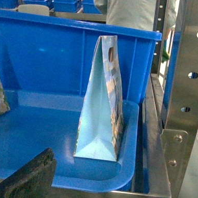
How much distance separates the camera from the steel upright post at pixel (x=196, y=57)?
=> 246 millimetres.
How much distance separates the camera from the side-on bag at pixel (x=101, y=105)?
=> 265 millimetres.
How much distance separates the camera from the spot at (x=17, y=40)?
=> 424 millimetres.
